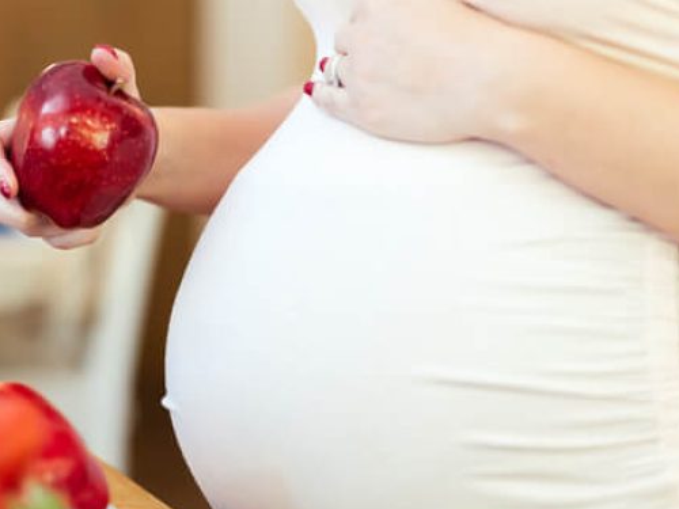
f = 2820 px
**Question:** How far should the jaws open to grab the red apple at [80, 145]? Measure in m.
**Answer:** 0.08 m

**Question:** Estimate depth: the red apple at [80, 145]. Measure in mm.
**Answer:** 1553 mm

